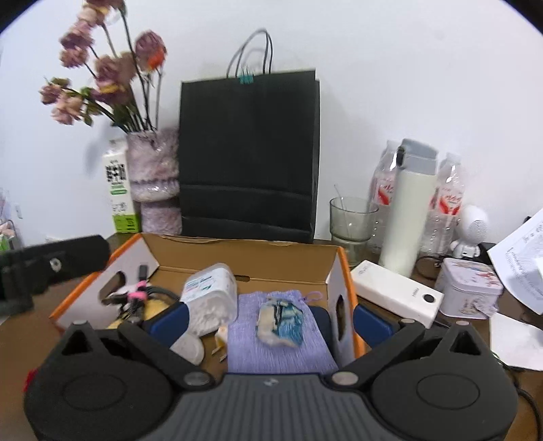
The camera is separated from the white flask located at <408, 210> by 33.9cm.
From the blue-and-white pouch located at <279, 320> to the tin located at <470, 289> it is 28.5cm.
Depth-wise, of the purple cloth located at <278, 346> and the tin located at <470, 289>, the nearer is the purple cloth.
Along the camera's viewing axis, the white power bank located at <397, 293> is 32.8cm out.
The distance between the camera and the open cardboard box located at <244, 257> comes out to 38.8cm.
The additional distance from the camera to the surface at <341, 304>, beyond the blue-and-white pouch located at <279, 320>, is 4.0cm.
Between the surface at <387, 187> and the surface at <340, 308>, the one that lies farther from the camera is the surface at <387, 187>.
